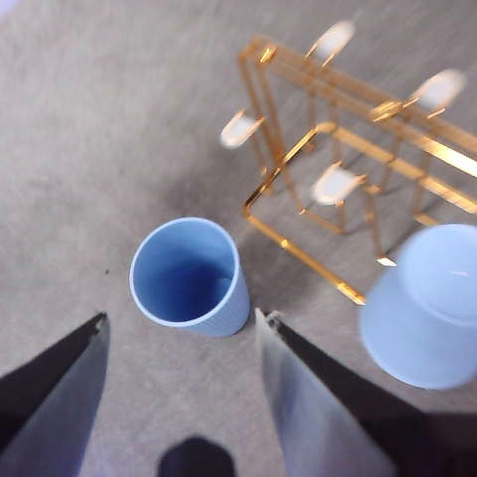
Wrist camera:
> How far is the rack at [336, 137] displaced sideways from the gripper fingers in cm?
From here, 14.4 cm right.
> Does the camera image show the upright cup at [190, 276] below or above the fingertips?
In the camera image, the upright cup at [190, 276] is above the fingertips.
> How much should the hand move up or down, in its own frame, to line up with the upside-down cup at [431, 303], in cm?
Shift 4.0 cm down.
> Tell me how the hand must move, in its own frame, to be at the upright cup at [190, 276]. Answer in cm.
It's 0.1 cm left, 10.9 cm down and 26.3 cm forward in the gripper's frame.
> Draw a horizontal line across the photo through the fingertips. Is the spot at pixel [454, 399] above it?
No.
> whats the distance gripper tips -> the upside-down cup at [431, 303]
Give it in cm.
15.7 cm in a straight line.
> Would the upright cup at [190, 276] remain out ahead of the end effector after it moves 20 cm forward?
Yes.
